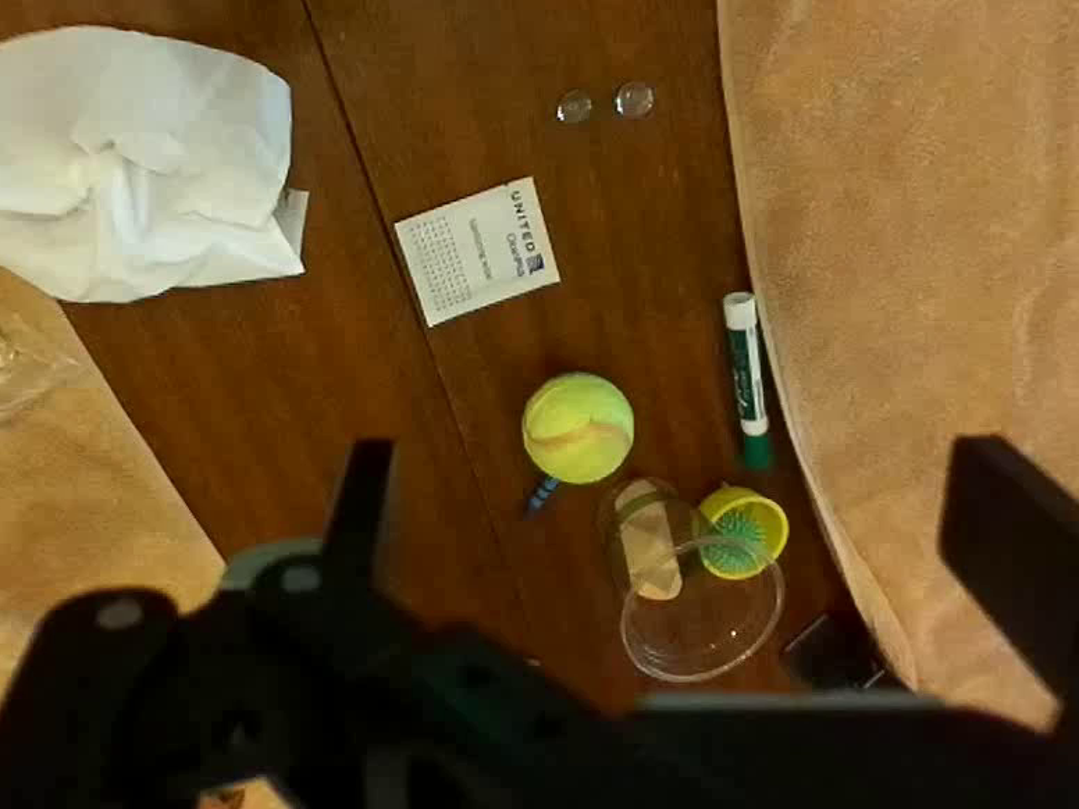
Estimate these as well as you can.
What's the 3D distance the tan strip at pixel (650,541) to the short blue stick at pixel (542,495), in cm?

The distance is about 7.2 cm.

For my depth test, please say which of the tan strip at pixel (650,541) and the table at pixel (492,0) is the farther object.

Looks like the tan strip.

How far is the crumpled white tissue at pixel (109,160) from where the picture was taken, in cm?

48.6 cm or so.

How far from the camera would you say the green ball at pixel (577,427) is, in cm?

Roughly 56.2 cm.

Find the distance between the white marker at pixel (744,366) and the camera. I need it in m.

0.616 m.

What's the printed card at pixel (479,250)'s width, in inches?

Roughly 3.2 in.

